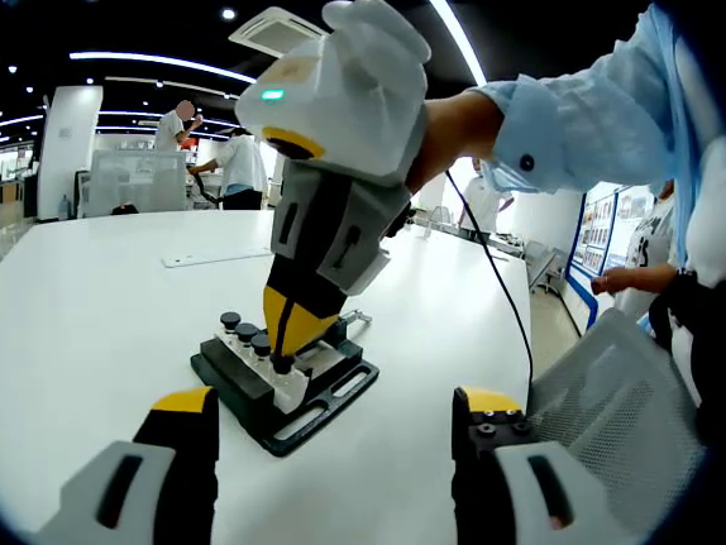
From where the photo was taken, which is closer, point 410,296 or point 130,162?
point 410,296

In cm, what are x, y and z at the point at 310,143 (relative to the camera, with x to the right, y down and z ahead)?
(-1.9, -4.9, 9.2)

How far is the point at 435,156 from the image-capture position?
14.6cm

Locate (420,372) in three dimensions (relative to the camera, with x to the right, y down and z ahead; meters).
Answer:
(0.070, 0.119, 0.298)

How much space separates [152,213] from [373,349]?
0.99m

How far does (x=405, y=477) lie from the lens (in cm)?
16.0

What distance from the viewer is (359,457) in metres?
0.17

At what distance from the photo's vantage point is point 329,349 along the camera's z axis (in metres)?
0.27

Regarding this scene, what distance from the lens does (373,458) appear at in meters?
0.17

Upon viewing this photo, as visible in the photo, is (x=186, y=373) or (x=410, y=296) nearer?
(x=186, y=373)

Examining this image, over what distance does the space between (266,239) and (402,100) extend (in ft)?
2.25

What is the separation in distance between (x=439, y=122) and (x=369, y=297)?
0.37m

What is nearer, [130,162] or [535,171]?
[535,171]

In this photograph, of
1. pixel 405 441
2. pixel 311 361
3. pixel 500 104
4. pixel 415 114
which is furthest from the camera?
pixel 311 361

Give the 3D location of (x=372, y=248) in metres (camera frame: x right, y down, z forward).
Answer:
(0.005, -0.012, 0.138)

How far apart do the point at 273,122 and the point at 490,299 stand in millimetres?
667

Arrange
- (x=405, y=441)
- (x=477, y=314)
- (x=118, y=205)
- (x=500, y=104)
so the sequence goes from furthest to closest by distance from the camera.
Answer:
(x=118, y=205) → (x=477, y=314) → (x=405, y=441) → (x=500, y=104)

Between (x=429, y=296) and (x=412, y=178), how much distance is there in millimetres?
438

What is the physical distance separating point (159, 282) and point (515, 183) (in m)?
0.48

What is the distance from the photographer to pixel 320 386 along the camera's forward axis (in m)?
0.23

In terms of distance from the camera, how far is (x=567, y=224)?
12.167ft

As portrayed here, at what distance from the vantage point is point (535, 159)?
0.14m

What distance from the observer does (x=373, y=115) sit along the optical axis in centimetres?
8.8
